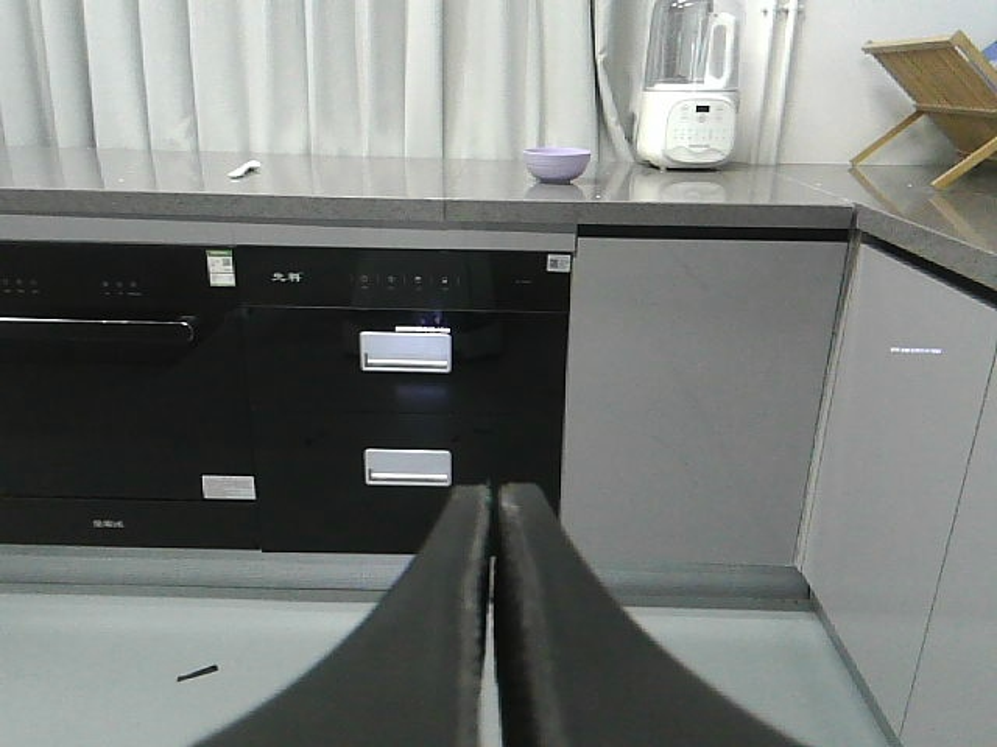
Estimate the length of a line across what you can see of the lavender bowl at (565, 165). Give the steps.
Physical size ~ 11.2 cm
Edge pixels: (527, 165), (586, 165)
Size in pixels = 586 - 527 = 59 px
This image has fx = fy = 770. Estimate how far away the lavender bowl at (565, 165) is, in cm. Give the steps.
Distance = focal length * physical size / size in pixels = 770 * 11.2 / 59 = 146.2 cm
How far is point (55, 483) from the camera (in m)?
1.500
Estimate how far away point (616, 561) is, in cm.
155.9
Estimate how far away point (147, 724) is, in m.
1.287
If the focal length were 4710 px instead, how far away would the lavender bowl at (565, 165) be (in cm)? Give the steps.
Distance = focal length * physical size / size in pixels = 4710 * 11.2 / 59 = 894.1 cm
